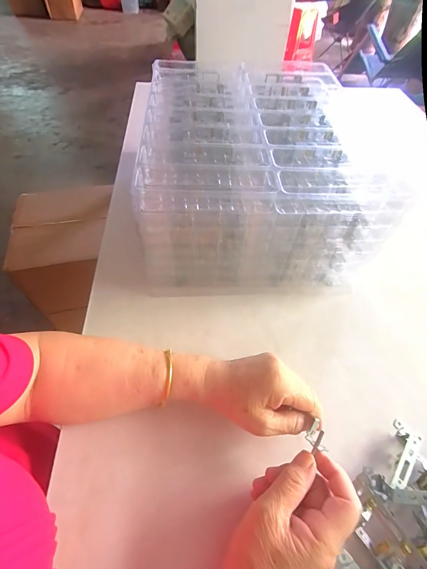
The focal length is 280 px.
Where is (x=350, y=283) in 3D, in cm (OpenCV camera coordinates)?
(23.2, -0.2, 48.1)

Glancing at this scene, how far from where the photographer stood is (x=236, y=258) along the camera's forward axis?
42.2 cm

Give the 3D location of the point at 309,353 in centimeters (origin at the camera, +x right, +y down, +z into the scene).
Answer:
(13.9, 10.1, 41.3)

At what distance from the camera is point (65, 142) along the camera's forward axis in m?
2.311

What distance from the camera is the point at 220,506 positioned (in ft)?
1.000

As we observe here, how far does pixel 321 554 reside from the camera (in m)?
0.222

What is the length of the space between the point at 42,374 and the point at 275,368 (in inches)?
10.01

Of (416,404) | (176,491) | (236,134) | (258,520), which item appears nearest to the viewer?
(258,520)

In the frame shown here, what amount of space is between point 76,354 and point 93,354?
0.059ft

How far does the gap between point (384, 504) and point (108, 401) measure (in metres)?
0.323

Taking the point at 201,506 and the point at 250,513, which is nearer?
the point at 250,513

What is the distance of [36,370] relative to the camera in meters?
0.308

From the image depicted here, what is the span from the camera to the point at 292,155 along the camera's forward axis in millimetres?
419

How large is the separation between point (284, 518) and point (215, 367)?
5.76 inches

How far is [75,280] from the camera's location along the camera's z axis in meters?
0.892

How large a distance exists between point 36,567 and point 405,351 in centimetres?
47.3

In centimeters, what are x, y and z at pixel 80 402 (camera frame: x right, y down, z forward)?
(-15.1, 13.4, 32.2)

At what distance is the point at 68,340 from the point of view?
0.335m

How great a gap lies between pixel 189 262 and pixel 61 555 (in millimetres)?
348

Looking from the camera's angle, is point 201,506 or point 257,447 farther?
point 257,447

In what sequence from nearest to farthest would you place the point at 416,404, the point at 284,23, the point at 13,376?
the point at 13,376 → the point at 416,404 → the point at 284,23

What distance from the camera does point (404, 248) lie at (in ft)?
1.930
